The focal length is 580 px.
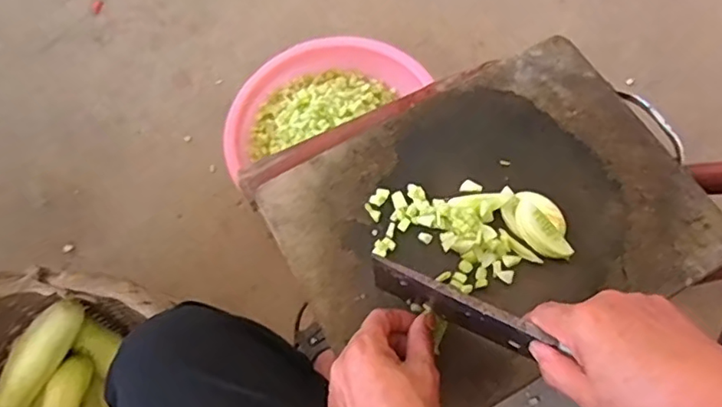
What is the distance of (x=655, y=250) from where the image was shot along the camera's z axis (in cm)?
49.2

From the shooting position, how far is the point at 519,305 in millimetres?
485

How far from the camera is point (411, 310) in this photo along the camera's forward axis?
1.599 feet

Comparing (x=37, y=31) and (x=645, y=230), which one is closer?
(x=645, y=230)

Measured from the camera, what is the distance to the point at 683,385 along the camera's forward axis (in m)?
0.302

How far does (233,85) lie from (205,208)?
0.765ft

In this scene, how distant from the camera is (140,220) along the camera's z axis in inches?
39.16

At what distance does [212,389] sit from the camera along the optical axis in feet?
1.346

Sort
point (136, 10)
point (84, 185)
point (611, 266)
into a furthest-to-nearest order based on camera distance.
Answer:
point (136, 10)
point (84, 185)
point (611, 266)

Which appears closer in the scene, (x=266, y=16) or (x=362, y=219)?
(x=362, y=219)

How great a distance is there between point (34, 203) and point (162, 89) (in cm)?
28.6

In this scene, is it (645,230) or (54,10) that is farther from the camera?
(54,10)

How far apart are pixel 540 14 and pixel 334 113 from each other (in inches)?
17.40

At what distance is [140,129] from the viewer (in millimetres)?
1050

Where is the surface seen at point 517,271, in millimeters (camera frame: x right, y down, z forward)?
(137, 60, 499)

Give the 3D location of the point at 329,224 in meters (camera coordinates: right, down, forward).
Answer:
(-0.029, 0.019, 0.538)

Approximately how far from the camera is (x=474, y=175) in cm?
53.9

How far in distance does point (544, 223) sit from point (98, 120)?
854 millimetres

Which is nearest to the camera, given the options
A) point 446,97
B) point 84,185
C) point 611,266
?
point 611,266

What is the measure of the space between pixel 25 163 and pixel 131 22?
1.053ft

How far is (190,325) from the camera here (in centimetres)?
43.6

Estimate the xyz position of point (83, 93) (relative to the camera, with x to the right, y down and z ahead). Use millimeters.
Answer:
(-492, -196, 1080)

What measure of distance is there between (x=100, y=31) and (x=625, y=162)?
0.984 meters
